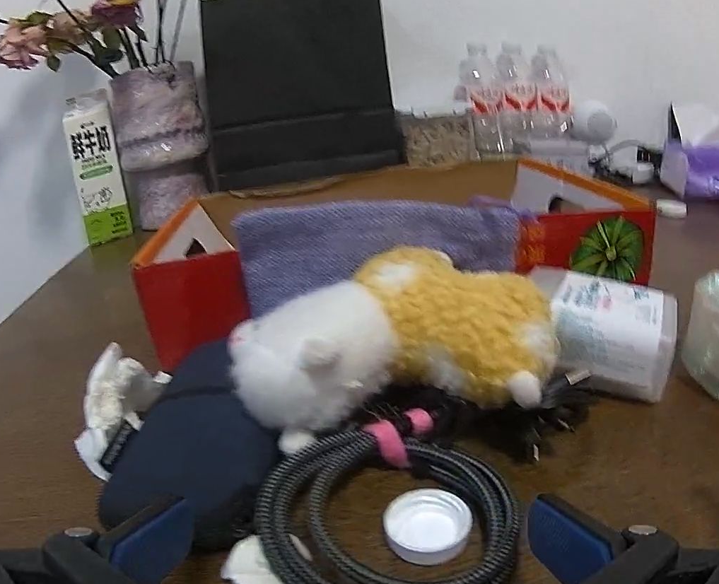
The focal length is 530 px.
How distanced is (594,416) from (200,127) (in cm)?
66.2

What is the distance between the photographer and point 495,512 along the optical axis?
168 millimetres

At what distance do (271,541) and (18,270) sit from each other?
2.980ft

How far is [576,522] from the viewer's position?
0.350ft

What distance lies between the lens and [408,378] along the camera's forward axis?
22.1cm

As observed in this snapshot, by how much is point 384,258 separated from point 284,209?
0.186ft

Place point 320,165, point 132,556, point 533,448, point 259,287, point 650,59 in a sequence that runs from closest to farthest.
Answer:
point 132,556, point 533,448, point 259,287, point 320,165, point 650,59

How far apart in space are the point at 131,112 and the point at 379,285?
1.975 feet

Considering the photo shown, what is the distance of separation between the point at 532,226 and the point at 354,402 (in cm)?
15.9

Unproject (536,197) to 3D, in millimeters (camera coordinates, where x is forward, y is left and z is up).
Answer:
(480, -167, 93)

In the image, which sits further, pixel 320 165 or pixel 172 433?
pixel 320 165

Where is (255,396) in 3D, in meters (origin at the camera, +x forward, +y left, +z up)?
(0.196, 0.040, -0.039)

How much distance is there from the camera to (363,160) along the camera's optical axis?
728 mm

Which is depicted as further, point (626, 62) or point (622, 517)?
point (626, 62)

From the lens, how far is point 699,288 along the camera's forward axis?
0.227m

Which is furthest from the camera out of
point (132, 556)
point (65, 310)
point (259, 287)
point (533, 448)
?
point (65, 310)

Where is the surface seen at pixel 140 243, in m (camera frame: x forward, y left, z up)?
(0.680, 0.298, 0.073)

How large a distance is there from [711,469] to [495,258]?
147 mm

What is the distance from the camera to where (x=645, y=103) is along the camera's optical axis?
0.843 metres

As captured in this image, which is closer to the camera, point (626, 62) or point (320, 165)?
point (320, 165)

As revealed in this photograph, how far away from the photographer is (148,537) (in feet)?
0.356

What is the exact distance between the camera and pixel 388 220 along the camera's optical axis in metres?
0.257

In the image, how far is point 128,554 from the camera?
9.8 cm
